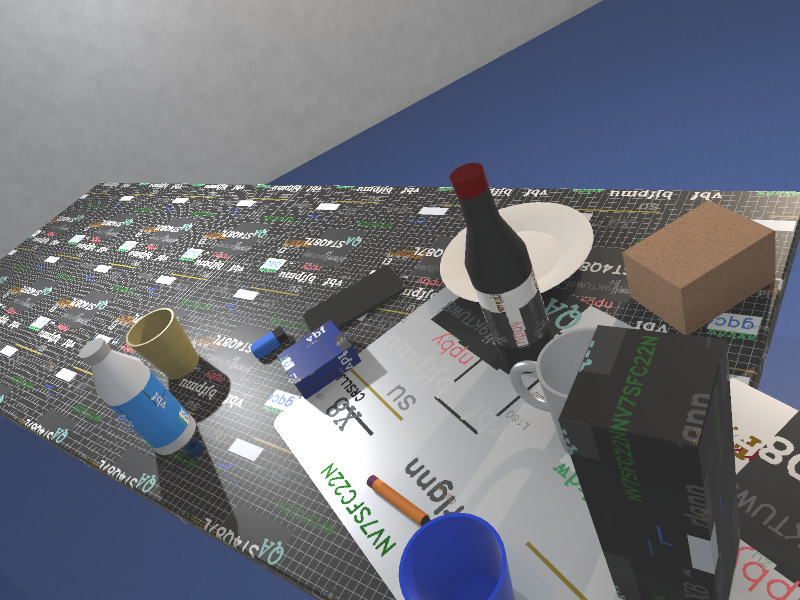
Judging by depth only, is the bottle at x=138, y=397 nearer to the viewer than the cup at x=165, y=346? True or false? True.
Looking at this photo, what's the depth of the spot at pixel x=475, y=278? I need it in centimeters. About 59.0 centimetres.
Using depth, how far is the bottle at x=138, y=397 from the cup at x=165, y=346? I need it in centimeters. About 13.2 centimetres.
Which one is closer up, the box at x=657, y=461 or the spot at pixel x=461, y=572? The box at x=657, y=461.
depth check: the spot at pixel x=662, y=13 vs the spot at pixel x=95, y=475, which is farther The spot at pixel x=662, y=13.
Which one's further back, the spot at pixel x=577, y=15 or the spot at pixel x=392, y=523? The spot at pixel x=577, y=15.
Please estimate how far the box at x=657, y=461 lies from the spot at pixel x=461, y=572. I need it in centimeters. About 25.0 centimetres.
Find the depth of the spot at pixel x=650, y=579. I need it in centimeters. About 42.0 centimetres.
